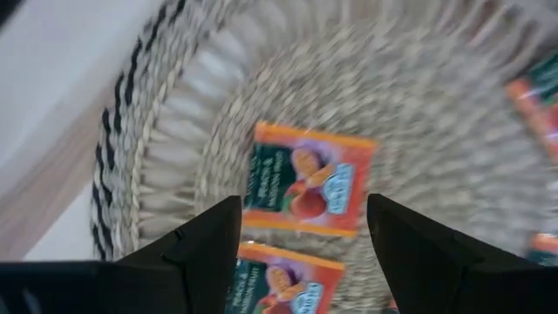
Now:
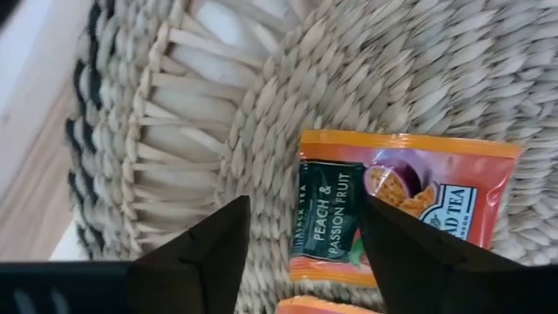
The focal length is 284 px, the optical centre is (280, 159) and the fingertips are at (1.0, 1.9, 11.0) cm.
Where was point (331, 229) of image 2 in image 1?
[271, 189]
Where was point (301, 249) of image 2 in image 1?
[252, 202]
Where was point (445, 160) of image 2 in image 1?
[337, 148]
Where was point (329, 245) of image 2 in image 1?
[269, 199]
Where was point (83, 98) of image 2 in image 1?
[119, 98]
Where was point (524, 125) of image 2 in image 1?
[380, 131]
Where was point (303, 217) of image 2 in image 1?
[253, 181]
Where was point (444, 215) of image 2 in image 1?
[337, 181]
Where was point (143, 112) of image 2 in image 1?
[158, 110]
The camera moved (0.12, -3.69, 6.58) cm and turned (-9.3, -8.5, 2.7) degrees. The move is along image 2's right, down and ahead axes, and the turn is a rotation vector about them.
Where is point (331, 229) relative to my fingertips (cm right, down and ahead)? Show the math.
In image 1: (271, 189)
Lens distortion: small
Corrected for the turn = (271, 189) rotated by (9.3, 8.5, -2.7) degrees = (314, 142)
Parallax in y = 142 - 229 = -87 px
Pixels from centre = 142 - 159 = -17 px
Depth = (focal length × move down - pixels from centre × move ahead) / parallax = (284 × (-3.69) - (-17) × 6.58) / (-87) = (-1047.96 - (-111.86)) / (-87) = -936.1 / (-87) = 10.8 cm
Right of the camera = (x - centre x) × depth / focal length = (331 - 280) × 10.8 / 284 = 1.9 cm
Down from the camera = (y - centre y) × depth / focal length = (229 - 159) × 10.8 / 284 = 2.7 cm
Offset = (right, down, depth) - fingertips = (1.9, 2.7, 10.8) - (1.0, 1.9, 11.0) = (0.9, 0.8, -0.2) cm
Between the fingers? yes
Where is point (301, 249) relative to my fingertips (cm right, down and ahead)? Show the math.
In image 1: (252, 202)
Lens distortion: small
Corrected for the turn = (252, 202) rotated by (9.3, 8.5, -2.7) degrees = (295, 156)
Parallax in y = 156 - 249 = -93 px
Pixels from centre = 156 - 159 = -3 px
Depth = (focal length × move down - pixels from centre × move ahead) / parallax = (284 × (-3.69) - (-3) × 6.58) / (-93) = (-1047.96 - (-19.74)) / (-93) = -1028.22 / (-93) = 11.1 cm
Right of the camera = (x - centre x) × depth / focal length = (301 - 280) × 11.1 / 284 = 0.8 cm
Down from the camera = (y - centre y) × depth / focal length = (249 - 159) × 11.1 / 284 = 3.5 cm
Offset = (right, down, depth) - fingertips = (0.8, 3.5, 11.1) - (1.0, 1.9, 11.0) = (-0.2, 1.6, 0.1) cm
Between the fingers? maybe
